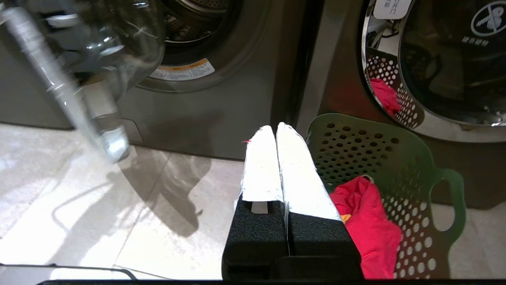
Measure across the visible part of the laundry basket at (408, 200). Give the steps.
Real span ≈ 35.3 cm
Opposite edges: (341, 114), (448, 252)
Span in pixels = √((448 − 341)² + (252 − 114)²) = 175 px
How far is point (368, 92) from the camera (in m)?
0.570
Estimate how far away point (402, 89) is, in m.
0.544
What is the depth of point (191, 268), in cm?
70.3
